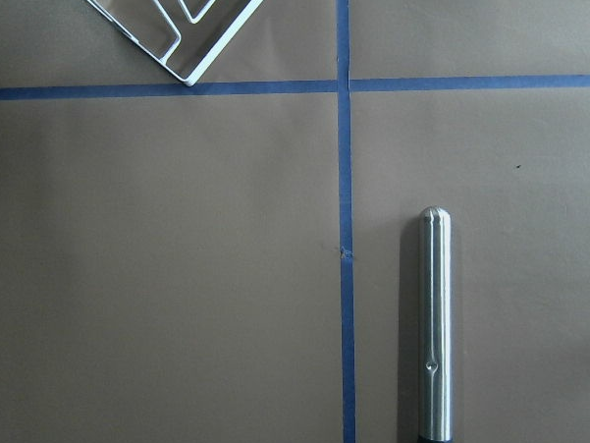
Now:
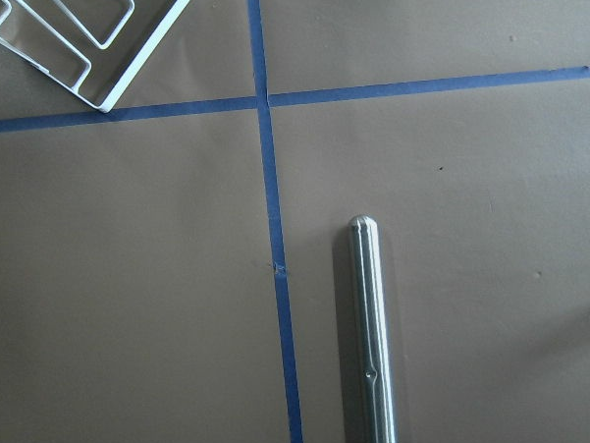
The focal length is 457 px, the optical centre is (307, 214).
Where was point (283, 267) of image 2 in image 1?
[350, 252]
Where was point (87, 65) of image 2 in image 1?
[178, 37]
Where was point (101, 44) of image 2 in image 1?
[193, 18]
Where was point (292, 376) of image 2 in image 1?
[349, 360]
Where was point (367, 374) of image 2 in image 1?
[427, 366]
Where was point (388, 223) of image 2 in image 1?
[459, 217]
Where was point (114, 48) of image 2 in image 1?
[203, 23]
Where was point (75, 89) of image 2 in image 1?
[163, 61]
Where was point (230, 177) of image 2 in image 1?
[305, 158]
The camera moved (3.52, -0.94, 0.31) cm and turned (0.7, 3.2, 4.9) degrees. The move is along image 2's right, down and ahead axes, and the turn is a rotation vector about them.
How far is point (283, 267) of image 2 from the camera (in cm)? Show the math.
Match in image 1: (350, 252)
Lens distortion: small
With the camera's turn undone = (350, 252) rotated by (-0.7, -3.2, -4.9) degrees = (328, 255)
Shift in x = 328 − 283 = 45 px
Pixels from centre = 328 − 307 = 21 px
Depth = (focal length × move right − pixels from centre × move ahead) ÷ shift = (457 × 3.52 − 21 × 0.31) ÷ 45 = (1608.64 − 6.51) ÷ 45 = 1602.13 ÷ 45 = 35.6 cm
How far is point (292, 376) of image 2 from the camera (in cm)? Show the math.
Match in image 1: (349, 360)
Lens distortion: small
With the camera's turn undone = (349, 360) rotated by (-0.7, -3.2, -4.9) degrees = (336, 362)
Shift in x = 336 − 292 = 44 px
Pixels from centre = 336 − 307 = 29 px
Depth = (focal length × move right − pixels from centre × move ahead) ÷ shift = (457 × 3.52 − 29 × 0.31) ÷ 44 = (1608.64 − 8.99) ÷ 44 = 1599.65 ÷ 44 = 36.4 cm
